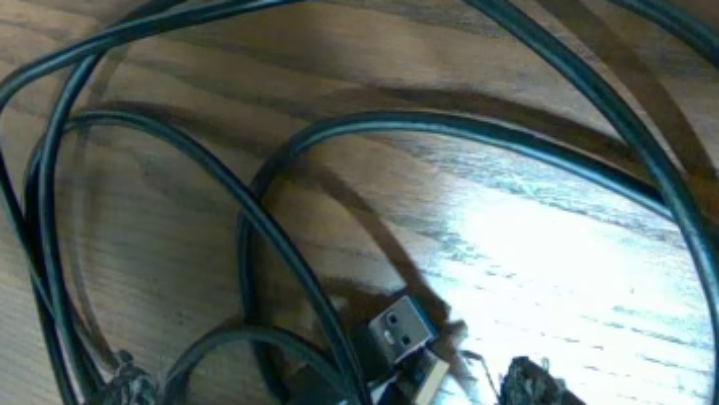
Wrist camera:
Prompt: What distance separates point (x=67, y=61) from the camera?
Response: 18.8 centimeters

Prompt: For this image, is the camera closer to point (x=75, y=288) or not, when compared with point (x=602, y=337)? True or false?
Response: False

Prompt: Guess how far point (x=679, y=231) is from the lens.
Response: 13.7 centimeters

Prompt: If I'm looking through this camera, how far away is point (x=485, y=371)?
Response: 16.3 centimeters

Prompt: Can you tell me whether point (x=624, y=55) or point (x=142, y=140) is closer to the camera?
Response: Point (x=624, y=55)

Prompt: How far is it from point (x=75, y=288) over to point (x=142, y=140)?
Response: 6.5 centimeters

